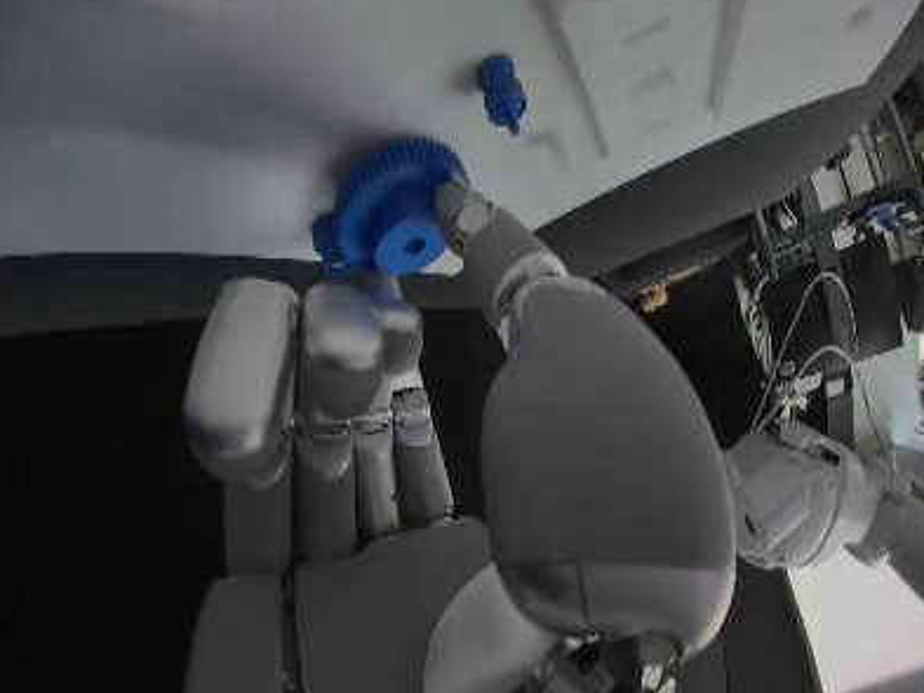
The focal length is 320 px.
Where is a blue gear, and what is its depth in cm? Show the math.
Position in the image: (382, 217)
Endpoints: (351, 172), (436, 257)
Apparent span = √((436 - 351)² + (257 - 172)²) = 120 px
Physical span ≈ 4.6 cm
Depth = focal length · physical span / apparent span = 320 · 4.6 / 120 = 12.3 cm
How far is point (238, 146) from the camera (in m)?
0.082
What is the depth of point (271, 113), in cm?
7.7
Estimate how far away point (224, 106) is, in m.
0.067
